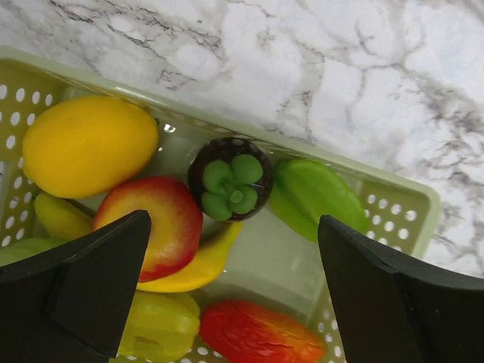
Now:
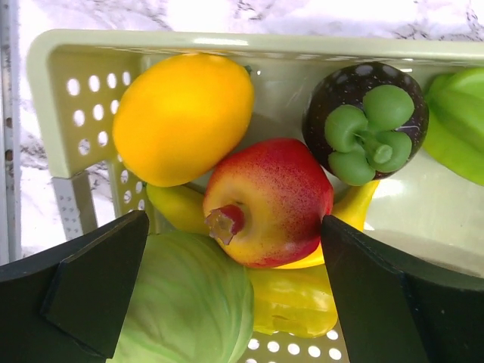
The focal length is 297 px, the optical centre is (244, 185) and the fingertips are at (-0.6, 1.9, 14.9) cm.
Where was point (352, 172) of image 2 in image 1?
[216, 210]
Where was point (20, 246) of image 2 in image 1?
out of view
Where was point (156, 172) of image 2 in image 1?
[56, 183]
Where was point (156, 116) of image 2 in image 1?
[69, 138]
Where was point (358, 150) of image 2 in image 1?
[222, 192]
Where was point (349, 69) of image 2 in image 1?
[228, 139]
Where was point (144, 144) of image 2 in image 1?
[53, 156]
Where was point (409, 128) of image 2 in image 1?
[257, 187]
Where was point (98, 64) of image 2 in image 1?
[29, 81]
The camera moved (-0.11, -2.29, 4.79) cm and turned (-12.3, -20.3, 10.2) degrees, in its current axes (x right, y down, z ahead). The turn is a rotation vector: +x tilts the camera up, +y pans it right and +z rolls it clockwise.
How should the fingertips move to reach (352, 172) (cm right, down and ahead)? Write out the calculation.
Same point in image 1: (216, 210)
Lens distortion: small
With the camera's turn undone = (216, 210) rotated by (12.3, 20.3, -10.2) degrees = (322, 140)
Disparity in y = 140 - 172 = -32 px
Pixels from centre = 140 - 185 = -45 px
Depth = (focal length · move down - pixels from centre · move ahead) / disparity = (297 · (-2.29) - (-45) · 4.79) / (-32) = (-680.13 - (-215.55)) / (-32) = -464.58 / (-32) = 14.5 cm
Right of the camera = (x - centre x) · depth / focal length = (352 - 244) · 14.5 / 297 = 5.3 cm
Down from the camera = (y - centre y) · depth / focal length = (172 - 185) · 14.5 / 297 = -0.6 cm
From the fingertips = (right, down, depth) - fingertips = (5.3, -0.6, 14.5) - (-0.6, 1.9, 14.9) = (5.9, -2.5, -0.4) cm
Between the fingers? no
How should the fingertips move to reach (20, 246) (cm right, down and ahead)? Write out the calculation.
Same point in image 1: out of view, so can't triangulate
Estimated depth ≈ 28.2 cm
Right of the camera ≈ -21.5 cm
Down from the camera ≈ 5.9 cm
From the fingertips = (right, down, depth) - fingertips = (-21.5, 5.9, 28.2) - (-0.6, 1.9, 14.9) = (-20.9, 4.0, 13.3) cm
Between the fingers? no
